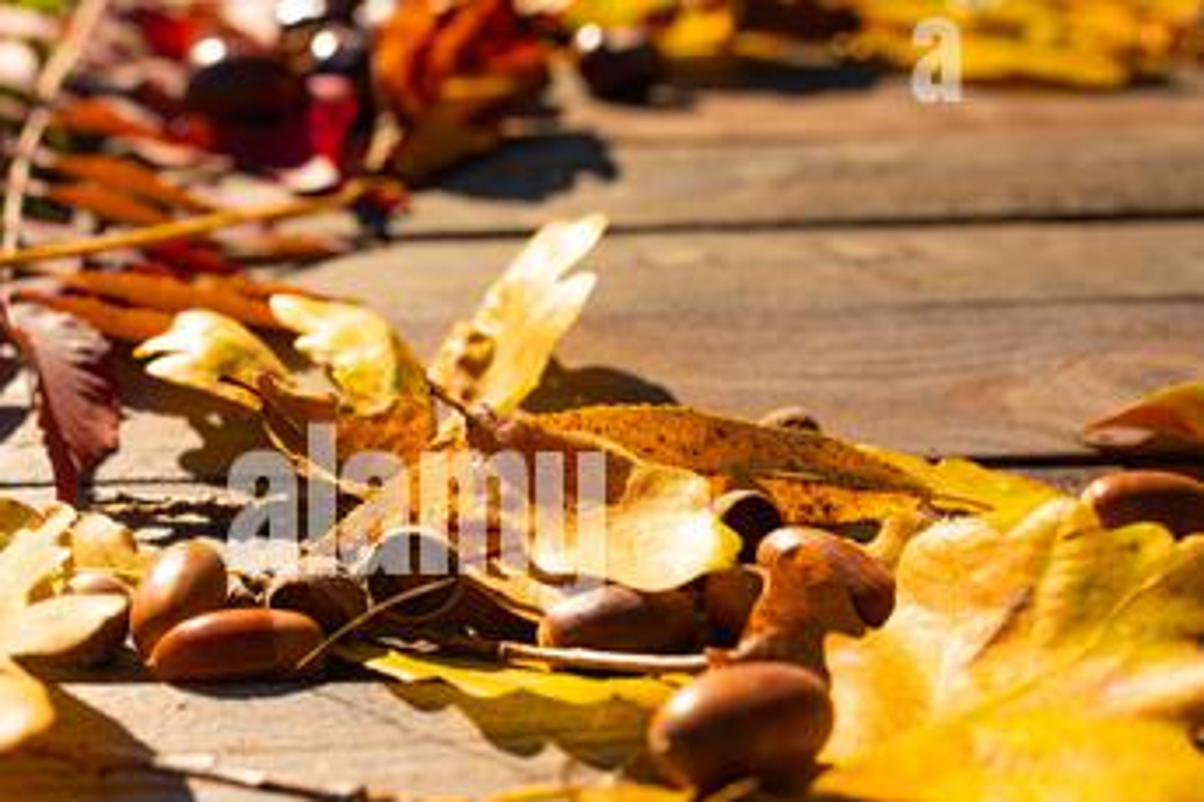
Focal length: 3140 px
distance between the curled dry leaf @ (547, 516) and the acorn @ (743, 730) - 6cm
lens-to-acorn @ (743, 730) distance - 37cm
the curled dry leaf @ (547, 516) depth estimate - 42cm
